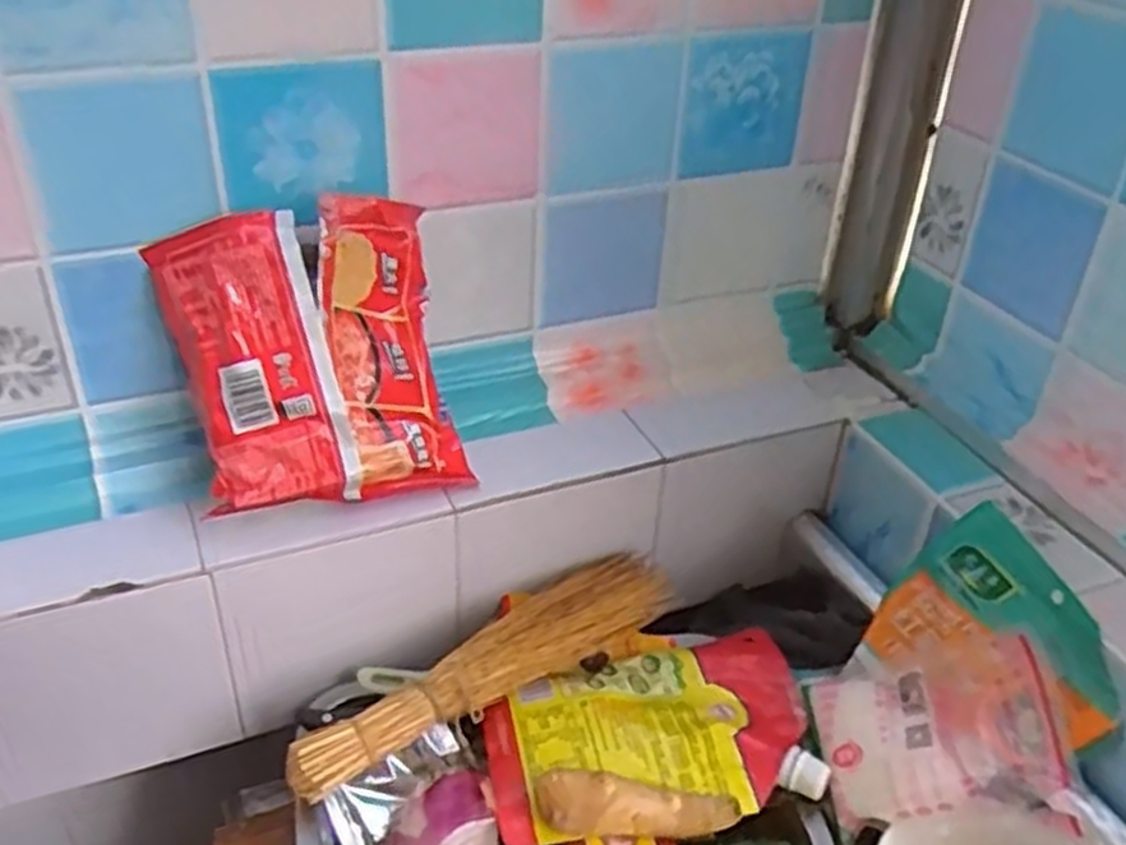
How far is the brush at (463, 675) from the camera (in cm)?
64.4
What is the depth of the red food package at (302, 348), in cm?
61.0
